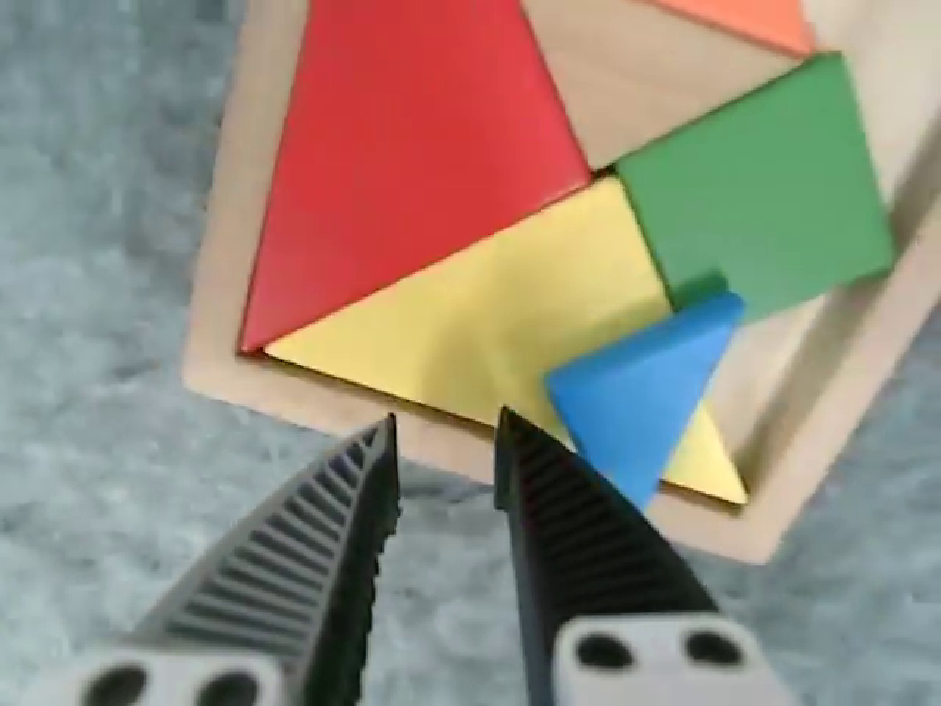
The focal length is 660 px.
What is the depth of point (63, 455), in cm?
14.3
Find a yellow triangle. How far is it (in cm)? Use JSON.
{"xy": [500, 316], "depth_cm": 12.0}
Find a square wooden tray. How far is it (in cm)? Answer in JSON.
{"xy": [219, 265], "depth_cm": 11.8}
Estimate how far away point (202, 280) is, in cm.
11.9
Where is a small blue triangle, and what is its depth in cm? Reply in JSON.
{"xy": [643, 389], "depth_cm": 11.5}
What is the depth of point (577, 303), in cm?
11.9
